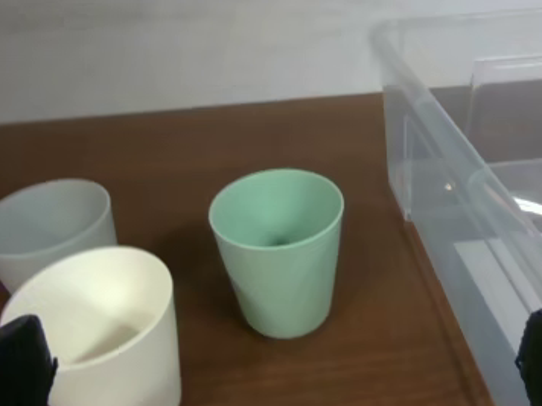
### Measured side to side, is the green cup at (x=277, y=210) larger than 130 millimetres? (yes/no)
No

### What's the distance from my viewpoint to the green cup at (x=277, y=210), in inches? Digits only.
12.8

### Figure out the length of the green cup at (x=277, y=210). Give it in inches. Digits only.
3.9

